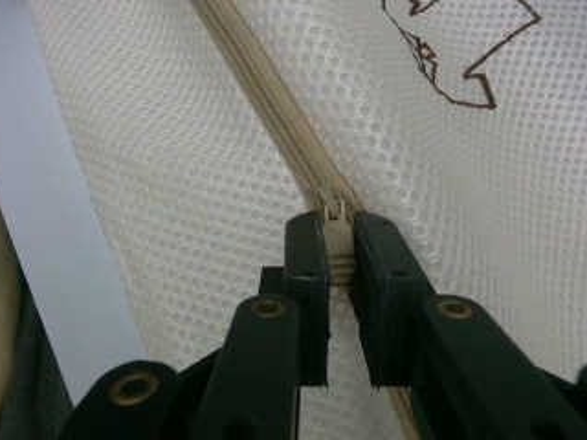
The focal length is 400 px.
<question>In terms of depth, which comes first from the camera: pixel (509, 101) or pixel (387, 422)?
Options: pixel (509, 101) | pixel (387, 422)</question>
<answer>pixel (387, 422)</answer>
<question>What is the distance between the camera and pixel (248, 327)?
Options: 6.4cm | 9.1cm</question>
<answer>6.4cm</answer>
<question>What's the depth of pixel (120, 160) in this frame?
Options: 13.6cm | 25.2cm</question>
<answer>13.6cm</answer>
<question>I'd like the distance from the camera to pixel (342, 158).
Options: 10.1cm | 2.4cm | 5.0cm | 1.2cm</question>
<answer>10.1cm</answer>
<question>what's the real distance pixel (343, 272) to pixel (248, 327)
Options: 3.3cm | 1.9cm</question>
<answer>3.3cm</answer>
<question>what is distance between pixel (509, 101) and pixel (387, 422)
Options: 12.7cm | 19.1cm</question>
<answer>12.7cm</answer>
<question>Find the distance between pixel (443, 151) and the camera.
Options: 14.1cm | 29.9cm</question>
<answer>14.1cm</answer>
